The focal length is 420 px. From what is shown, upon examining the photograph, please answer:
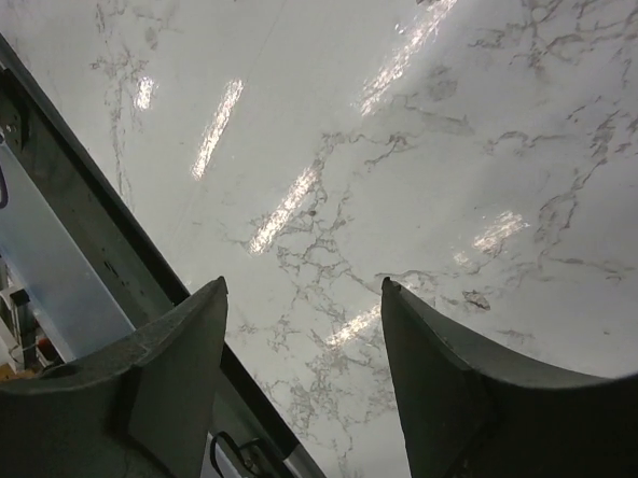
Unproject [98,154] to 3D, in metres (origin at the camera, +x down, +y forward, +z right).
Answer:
(-0.077, 0.375, -0.200)

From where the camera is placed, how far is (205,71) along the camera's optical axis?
0.798 ft

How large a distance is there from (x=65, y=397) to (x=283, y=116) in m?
0.189

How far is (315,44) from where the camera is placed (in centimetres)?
19.1

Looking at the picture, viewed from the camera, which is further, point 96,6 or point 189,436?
point 96,6

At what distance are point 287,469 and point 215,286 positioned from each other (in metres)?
0.319

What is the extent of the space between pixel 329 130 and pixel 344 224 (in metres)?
0.050

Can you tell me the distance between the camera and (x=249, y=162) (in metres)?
0.251

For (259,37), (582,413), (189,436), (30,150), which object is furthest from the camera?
(30,150)

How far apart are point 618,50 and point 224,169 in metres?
0.207

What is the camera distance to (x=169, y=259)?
0.368 metres

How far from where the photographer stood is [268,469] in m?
0.393

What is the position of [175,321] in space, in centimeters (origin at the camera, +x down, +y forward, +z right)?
(2.0, 10.4, -3.6)

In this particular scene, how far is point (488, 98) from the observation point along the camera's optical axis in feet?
0.511

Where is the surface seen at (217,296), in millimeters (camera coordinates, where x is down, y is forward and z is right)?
(18, 133, -32)

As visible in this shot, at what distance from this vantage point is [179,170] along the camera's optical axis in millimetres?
302

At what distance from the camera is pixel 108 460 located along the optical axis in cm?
6.3

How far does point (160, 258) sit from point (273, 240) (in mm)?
168

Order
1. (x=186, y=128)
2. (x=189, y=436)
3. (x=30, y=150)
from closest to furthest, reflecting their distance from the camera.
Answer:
1. (x=189, y=436)
2. (x=186, y=128)
3. (x=30, y=150)

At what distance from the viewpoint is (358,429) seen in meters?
0.292

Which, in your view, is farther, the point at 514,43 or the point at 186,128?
the point at 186,128

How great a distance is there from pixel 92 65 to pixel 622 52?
341 mm

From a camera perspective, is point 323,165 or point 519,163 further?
point 323,165
